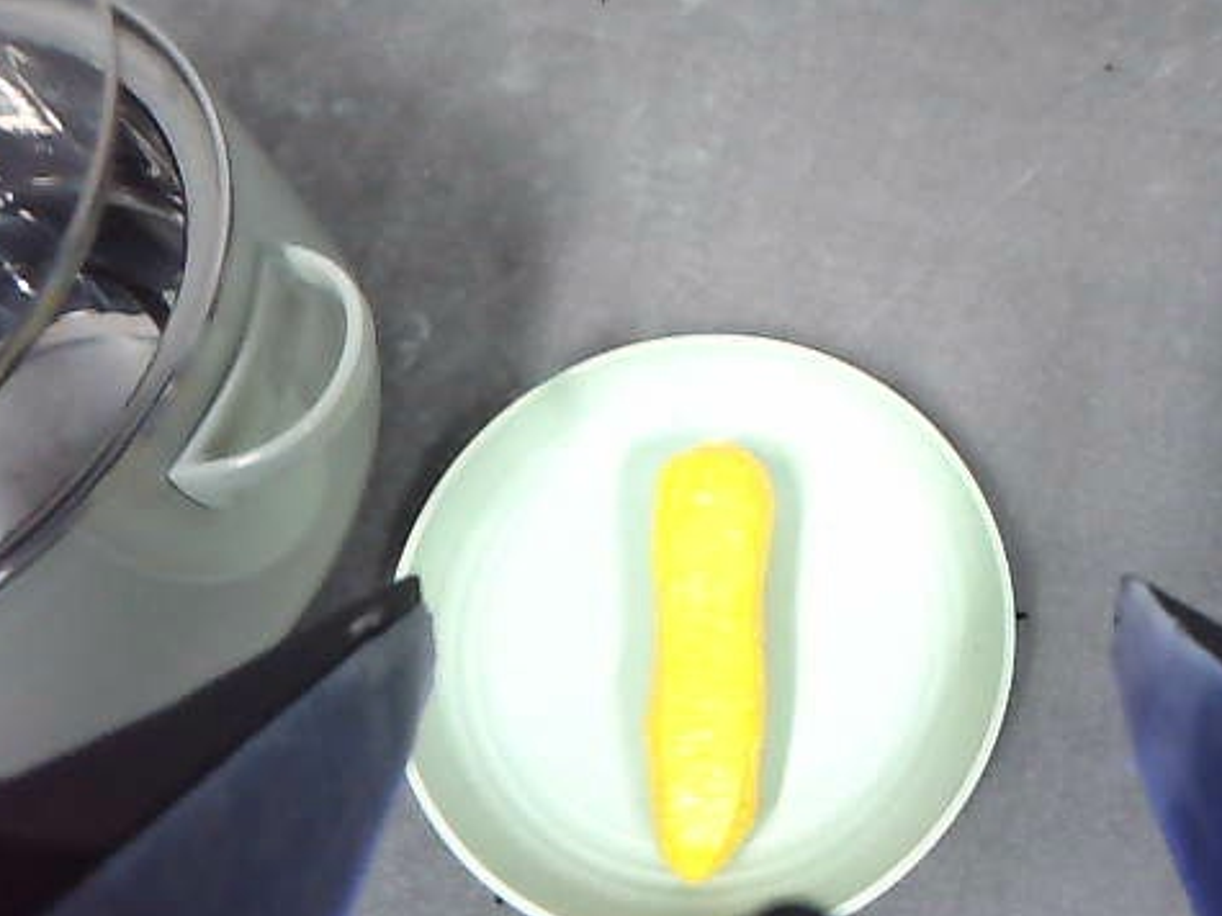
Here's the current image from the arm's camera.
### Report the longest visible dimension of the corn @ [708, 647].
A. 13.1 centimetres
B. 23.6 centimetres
A.

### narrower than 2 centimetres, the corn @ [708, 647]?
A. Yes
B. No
B.

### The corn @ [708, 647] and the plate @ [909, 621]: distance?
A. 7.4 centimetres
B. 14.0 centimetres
A.

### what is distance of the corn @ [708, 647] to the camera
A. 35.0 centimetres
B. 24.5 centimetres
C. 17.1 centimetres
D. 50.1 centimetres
A.

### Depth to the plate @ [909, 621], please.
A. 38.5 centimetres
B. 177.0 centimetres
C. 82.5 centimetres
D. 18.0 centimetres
A.

